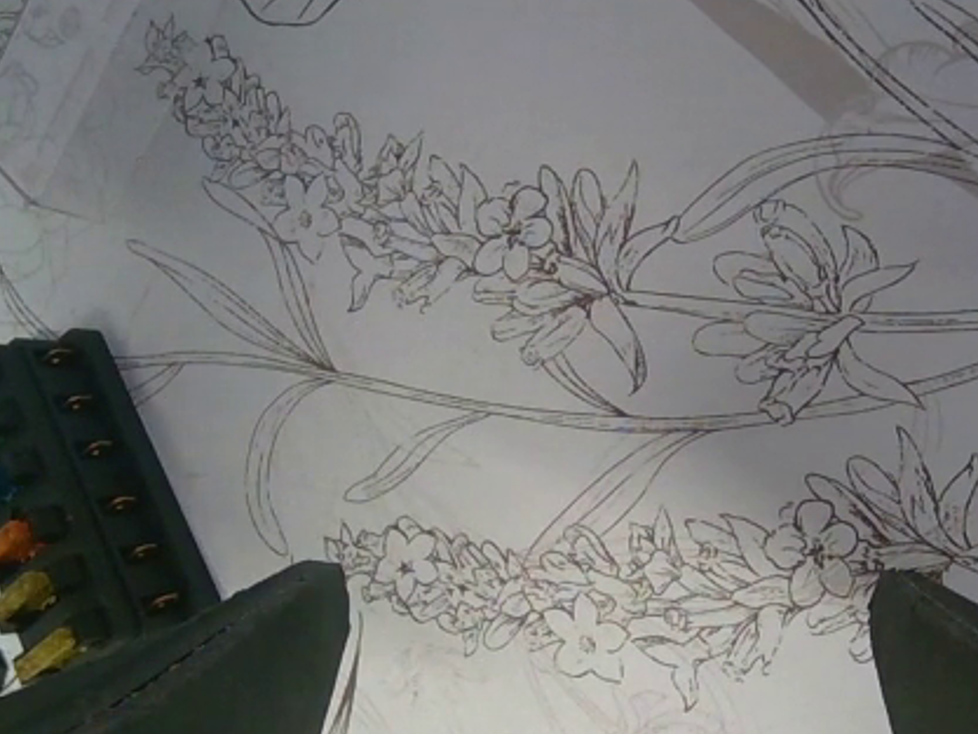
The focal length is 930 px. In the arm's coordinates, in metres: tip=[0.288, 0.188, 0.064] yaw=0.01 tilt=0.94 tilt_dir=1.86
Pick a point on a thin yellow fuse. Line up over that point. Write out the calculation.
Thin yellow fuse: at (29, 594)
Going straight down, the gripper lands at: (692, 559)
Error right in the image ≈ -0.166 m
Error up in the image ≈ -0.010 m
Image right, in the arm's axes = (cos(yaw), sin(yaw)) = (cos(0.01), sin(0.01)) = (1.000, 0.010)
Image up, in the arm's axes = (-sin(yaw), cos(yaw)) = (-0.010, 1.000)
Move = error right · image right + error up · image up = -0.166 · (1.000, 0.010) + (-0.010) · (-0.010, 1.000) = (-0.166, -0.012) m
Target = tip + move = (0.288, 0.188) + (-0.166, -0.012) = (0.122, 0.176) m
Distance to move = √((-0.166)² + (-0.012)²) = 0.166 m
Lined up already (within 0.02 m)? 0.166 ≥ 0.02, so no
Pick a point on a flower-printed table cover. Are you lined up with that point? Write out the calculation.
Flower-printed table cover: at (622, 282)
Going straight down, the gripper lands at: (692, 559)
Error right in the image ≈ -0.015 m
Error up in the image ≈ 0.061 m
Image right, in the arm's axes = (cos(yaw), sin(yaw)) = (cos(0.01), sin(0.01)) = (1.000, 0.010)
Image up, in the arm's axes = (-sin(yaw), cos(yaw)) = (-0.010, 1.000)
Move = error right · image right + error up · image up = -0.015 · (1.000, 0.010) + 0.061 · (-0.010, 1.000) = (-0.016, 0.061) m
Target = tip + move = (0.288, 0.188) + (-0.016, 0.061) = (0.272, 0.249) m
Distance to move = √((-0.016)² + 0.061²) = 0.063 m
Lined up (within 0.02 m)? 0.063 ≥ 0.02, so no
